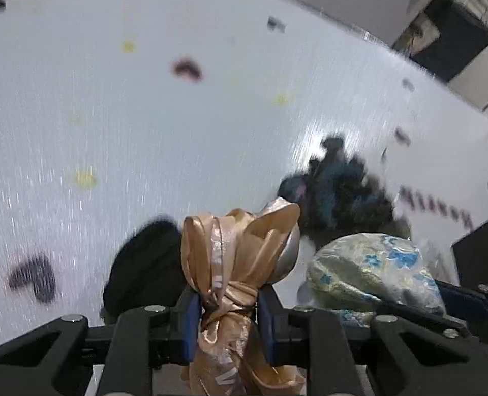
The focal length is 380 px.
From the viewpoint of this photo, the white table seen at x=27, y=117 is 24cm away.
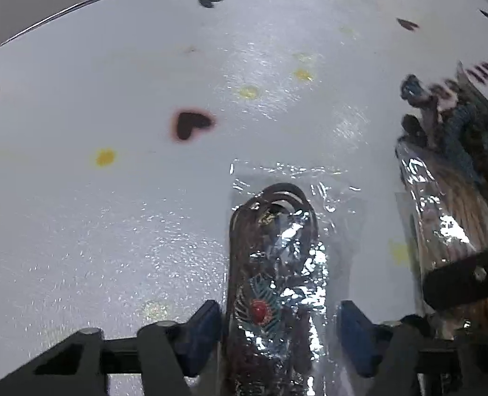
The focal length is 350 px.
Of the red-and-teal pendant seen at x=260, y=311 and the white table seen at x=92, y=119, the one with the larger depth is the white table.
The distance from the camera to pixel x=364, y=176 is 21cm.
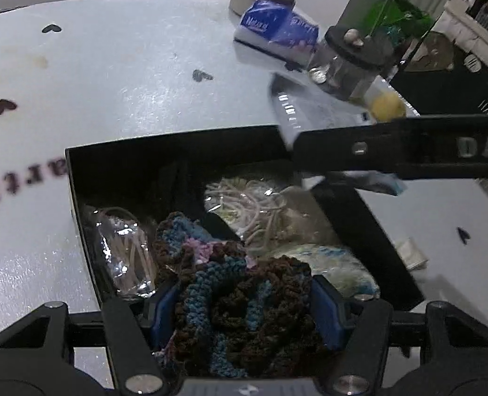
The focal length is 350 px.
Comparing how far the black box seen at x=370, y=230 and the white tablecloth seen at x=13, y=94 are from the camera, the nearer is the black box.
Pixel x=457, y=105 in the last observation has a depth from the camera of 132cm.
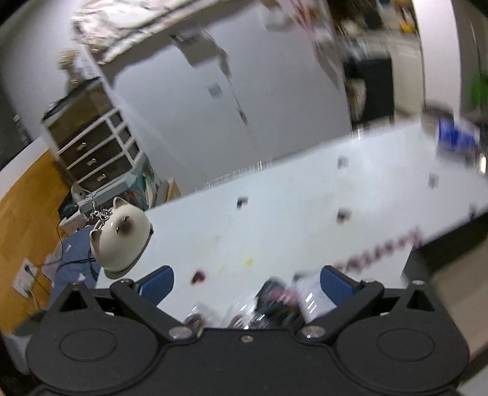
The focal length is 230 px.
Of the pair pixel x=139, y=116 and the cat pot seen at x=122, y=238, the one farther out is pixel x=139, y=116.
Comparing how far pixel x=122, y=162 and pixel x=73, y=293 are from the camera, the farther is pixel x=122, y=162.
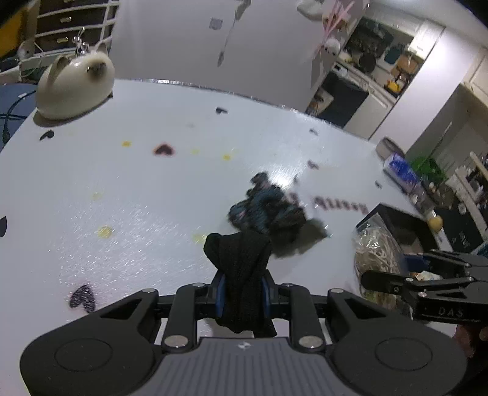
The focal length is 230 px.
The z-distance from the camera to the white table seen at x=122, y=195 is 25cm.
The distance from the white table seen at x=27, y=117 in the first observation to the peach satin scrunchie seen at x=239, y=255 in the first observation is 20cm.
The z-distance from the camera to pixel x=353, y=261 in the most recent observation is 32cm.
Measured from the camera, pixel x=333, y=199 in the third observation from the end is 28cm away.
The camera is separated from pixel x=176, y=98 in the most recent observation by 42cm.
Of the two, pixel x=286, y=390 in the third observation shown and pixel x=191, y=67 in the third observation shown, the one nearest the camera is pixel x=286, y=390 in the third observation shown.
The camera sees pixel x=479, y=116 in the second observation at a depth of 18cm.
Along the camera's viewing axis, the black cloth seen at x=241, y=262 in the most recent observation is 14cm out.
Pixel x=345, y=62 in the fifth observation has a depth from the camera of 207cm.
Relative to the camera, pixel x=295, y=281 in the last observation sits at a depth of 27cm.
